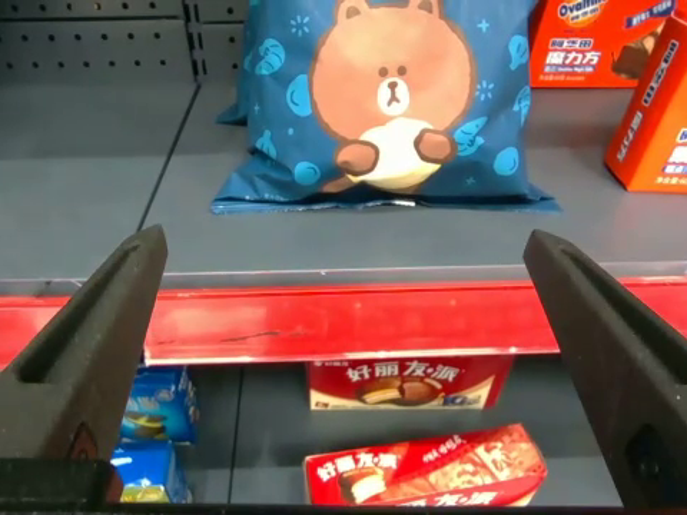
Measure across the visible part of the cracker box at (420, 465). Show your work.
Actual size ~ 24.8 cm
Opposite edges: (304, 465), (544, 465)
Size in pixels = 544 - 304 = 240 px
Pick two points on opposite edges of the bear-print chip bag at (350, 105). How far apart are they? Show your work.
Actual size ~ 15.6 cm
Opposite edges: (251, 106), (530, 104)
Size in pixels = sqrt((530 - 251)**2 + (106 - 104)**2) = 279 px
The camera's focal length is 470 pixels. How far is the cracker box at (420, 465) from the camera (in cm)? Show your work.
Depth = focal length * actual size / size in pixels = 470 * 24.8 / 240 = 48.6 cm
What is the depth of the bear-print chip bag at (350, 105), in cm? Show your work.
Depth = focal length * actual size / size in pixels = 470 * 15.6 / 279 = 26.3 cm
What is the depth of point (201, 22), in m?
0.458
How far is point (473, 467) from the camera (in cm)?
48.0
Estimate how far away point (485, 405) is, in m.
0.640
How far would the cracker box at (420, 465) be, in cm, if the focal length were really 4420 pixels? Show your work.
Depth = focal length * actual size / size in pixels = 4420 * 24.8 / 240 = 456.7 cm
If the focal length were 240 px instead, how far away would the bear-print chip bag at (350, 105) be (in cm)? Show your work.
Depth = focal length * actual size / size in pixels = 240 * 15.6 / 279 = 13.4 cm
